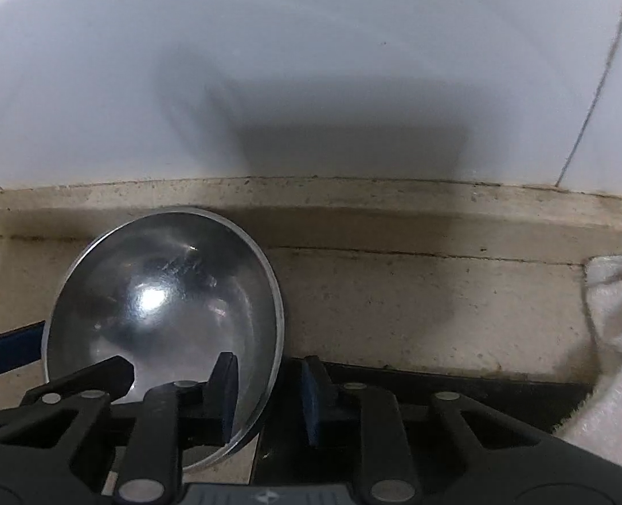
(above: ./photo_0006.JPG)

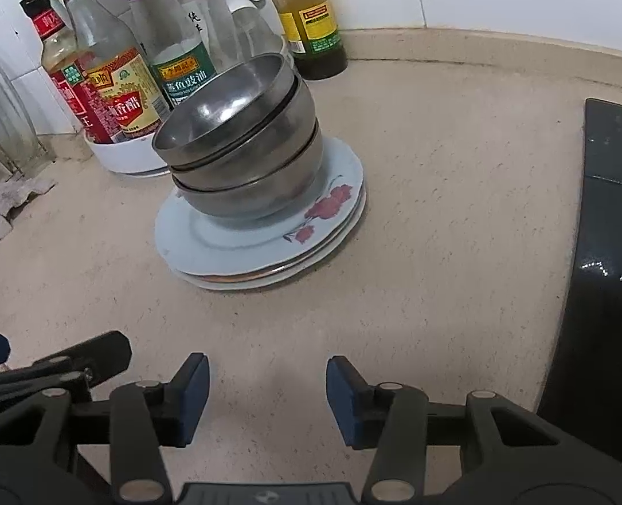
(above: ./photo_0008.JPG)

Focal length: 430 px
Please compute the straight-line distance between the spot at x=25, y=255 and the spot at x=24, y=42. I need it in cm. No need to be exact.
The vector from the spot at x=25, y=255 to the spot at x=24, y=42 has a length of 31 cm.
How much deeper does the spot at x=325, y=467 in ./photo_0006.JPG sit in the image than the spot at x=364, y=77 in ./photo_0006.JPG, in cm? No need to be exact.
With the spot at x=364, y=77 in ./photo_0006.JPG set to zero depth, the spot at x=325, y=467 in ./photo_0006.JPG sits at 4 cm.
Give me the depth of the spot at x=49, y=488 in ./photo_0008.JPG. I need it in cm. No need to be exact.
The camera depth at the spot at x=49, y=488 in ./photo_0008.JPG is 5 cm.
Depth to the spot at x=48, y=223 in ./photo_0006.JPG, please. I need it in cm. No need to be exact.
The camera sees the spot at x=48, y=223 in ./photo_0006.JPG at a depth of 24 cm.
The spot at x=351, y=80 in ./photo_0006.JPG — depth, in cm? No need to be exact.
The camera depth at the spot at x=351, y=80 in ./photo_0006.JPG is 13 cm.
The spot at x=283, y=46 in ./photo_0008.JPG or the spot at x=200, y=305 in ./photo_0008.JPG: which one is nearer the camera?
Looking at the spot at x=283, y=46 in ./photo_0008.JPG and the spot at x=200, y=305 in ./photo_0008.JPG, what sits nearer the lens is the spot at x=200, y=305 in ./photo_0008.JPG.
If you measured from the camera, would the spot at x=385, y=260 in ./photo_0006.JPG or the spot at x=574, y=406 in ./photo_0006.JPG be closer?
Between the spot at x=385, y=260 in ./photo_0006.JPG and the spot at x=574, y=406 in ./photo_0006.JPG, the one that comes first in depth is the spot at x=574, y=406 in ./photo_0006.JPG.
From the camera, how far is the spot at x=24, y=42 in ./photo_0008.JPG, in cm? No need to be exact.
The depth of the spot at x=24, y=42 in ./photo_0008.JPG is 45 cm.
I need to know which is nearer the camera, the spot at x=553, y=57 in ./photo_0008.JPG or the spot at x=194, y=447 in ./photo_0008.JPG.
Of the spot at x=553, y=57 in ./photo_0008.JPG and the spot at x=194, y=447 in ./photo_0008.JPG, the lower depth value goes to the spot at x=194, y=447 in ./photo_0008.JPG.
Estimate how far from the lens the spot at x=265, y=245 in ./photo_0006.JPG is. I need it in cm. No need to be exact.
The image puts the spot at x=265, y=245 in ./photo_0006.JPG at a depth of 22 cm.
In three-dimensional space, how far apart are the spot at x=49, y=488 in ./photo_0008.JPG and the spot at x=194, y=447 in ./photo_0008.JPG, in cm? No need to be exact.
Taking depth into account, the spot at x=49, y=488 in ./photo_0008.JPG and the spot at x=194, y=447 in ./photo_0008.JPG are 21 cm apart.
